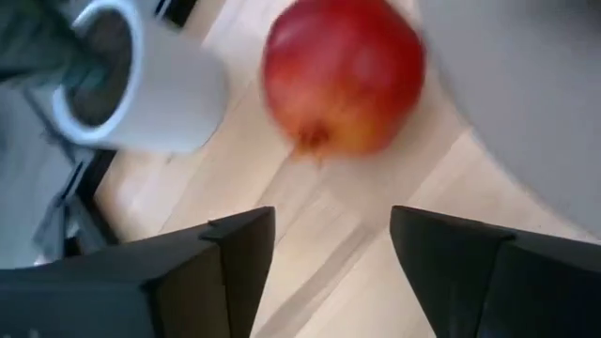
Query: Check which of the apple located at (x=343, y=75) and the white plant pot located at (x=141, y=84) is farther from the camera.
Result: the white plant pot
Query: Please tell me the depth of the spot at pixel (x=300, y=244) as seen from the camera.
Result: 203 millimetres
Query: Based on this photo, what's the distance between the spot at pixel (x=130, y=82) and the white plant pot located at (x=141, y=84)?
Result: 6 millimetres
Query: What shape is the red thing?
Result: It is roughly round.
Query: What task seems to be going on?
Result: Reaching for a fruit
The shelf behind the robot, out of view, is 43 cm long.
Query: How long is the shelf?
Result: The shelf is 43 cm long.
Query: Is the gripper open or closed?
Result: The gripper is open.
